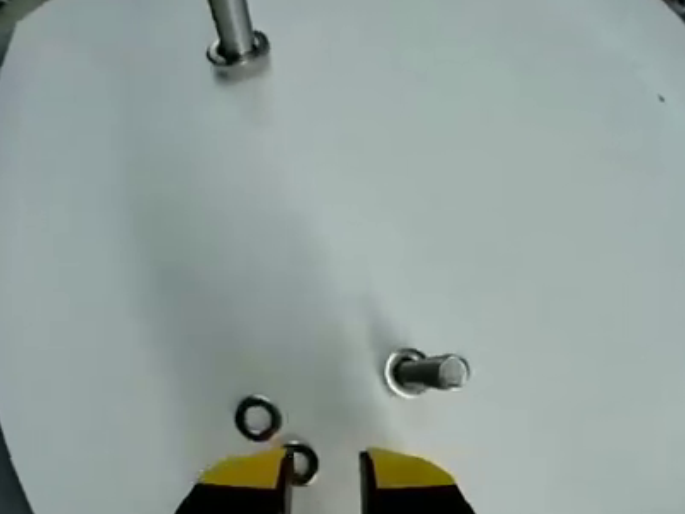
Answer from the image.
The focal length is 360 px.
the small metal washer at (262, 403), width
Tell me briefly. Answer: That'd be about 0.7 in.
Estimate how far from the lens the small metal washer at (262, 403) is. Tell me briefly. Answer: It's about 5.6 in away.
